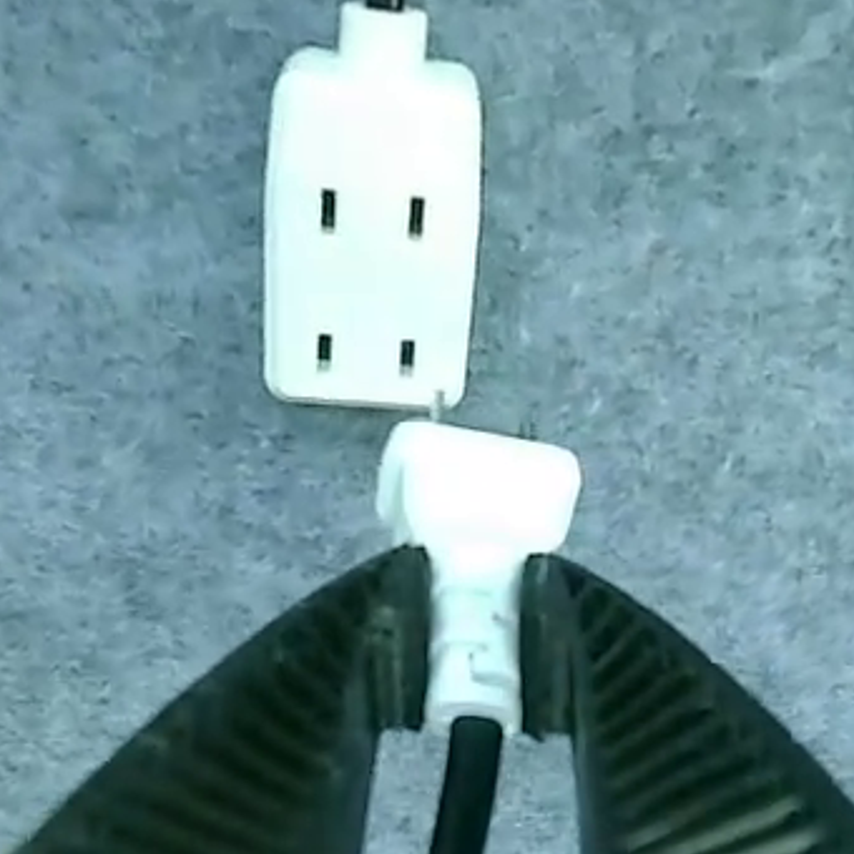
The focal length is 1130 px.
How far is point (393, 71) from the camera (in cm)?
15.1
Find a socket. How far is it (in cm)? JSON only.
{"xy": [370, 229], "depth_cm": 15.8}
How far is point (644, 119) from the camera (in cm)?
17.0
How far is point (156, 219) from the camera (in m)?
0.177
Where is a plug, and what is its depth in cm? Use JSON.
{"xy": [478, 488], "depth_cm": 13.9}
